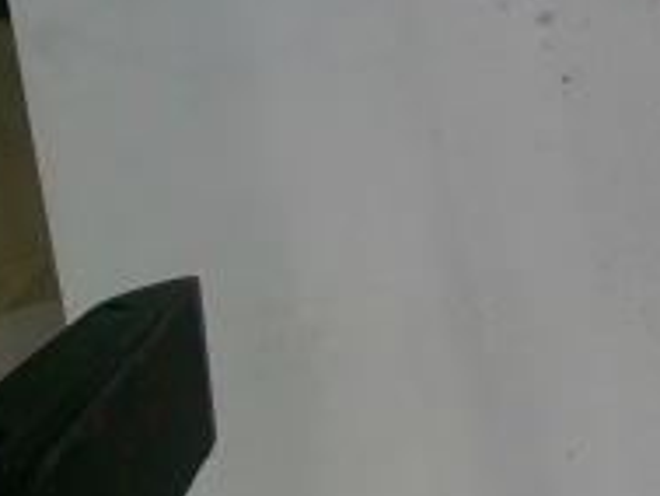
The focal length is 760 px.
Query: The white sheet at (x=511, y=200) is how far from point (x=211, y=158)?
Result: The 3D distance between point (x=211, y=158) and the white sheet at (x=511, y=200) comes to 10.8 cm.
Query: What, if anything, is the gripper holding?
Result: Nothing visible
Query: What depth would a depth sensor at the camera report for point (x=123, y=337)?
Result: The distance between the lens and point (x=123, y=337) is 8.4 cm.
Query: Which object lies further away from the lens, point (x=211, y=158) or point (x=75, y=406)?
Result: Between point (x=211, y=158) and point (x=75, y=406), the greater distance from the camera belongs to point (x=211, y=158).
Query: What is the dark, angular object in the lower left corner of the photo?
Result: It appears to be a finger or jaw of the gripper.
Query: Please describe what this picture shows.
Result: The picture shows a plain, pale surface with a few dark specks near the top right, a dark gripper part at the lower left, and a strip of brownish background along the left edge.
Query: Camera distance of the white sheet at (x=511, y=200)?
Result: In camera coordinates, the white sheet at (x=511, y=200) has a depth of 26.6 cm.
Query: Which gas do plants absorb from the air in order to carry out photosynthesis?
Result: Plants absorb carbon dioxide from the air for photosynthesis.
